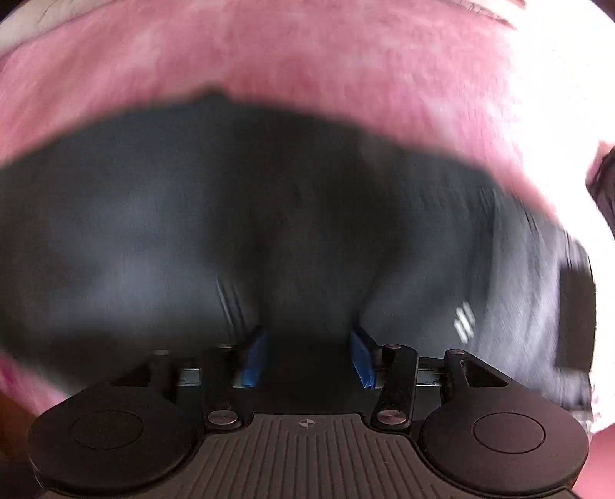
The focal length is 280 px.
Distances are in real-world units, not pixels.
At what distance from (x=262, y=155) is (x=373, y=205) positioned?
0.237ft

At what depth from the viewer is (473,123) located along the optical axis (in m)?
0.230

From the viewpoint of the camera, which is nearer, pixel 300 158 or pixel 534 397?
pixel 534 397

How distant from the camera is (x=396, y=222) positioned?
0.156m

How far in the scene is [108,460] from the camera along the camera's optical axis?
36mm

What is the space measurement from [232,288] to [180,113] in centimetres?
13.4

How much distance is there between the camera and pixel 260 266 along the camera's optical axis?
0.487 ft

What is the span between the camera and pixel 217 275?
0.486 feet

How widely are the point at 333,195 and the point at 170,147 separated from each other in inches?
4.46

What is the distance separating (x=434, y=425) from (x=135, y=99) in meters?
0.357

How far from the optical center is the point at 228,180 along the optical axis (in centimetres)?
15.9

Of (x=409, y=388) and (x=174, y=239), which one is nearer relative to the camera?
(x=409, y=388)

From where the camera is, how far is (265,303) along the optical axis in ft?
0.475

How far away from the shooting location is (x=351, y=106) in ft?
0.741

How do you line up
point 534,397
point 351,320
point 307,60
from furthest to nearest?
point 307,60 → point 351,320 → point 534,397

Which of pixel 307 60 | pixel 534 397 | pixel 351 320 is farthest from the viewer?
pixel 307 60

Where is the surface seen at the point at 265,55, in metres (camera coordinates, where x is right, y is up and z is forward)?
(-0.041, 0.233, 0.249)

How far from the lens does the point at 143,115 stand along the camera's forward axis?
0.173 metres

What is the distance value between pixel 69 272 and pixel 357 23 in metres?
0.452

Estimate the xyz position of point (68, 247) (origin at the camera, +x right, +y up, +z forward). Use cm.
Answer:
(-16.2, 1.5, 15.0)

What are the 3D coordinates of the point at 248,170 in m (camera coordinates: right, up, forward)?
(-0.033, 0.058, 0.161)

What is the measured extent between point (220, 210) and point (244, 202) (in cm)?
1.4

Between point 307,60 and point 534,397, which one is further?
point 307,60
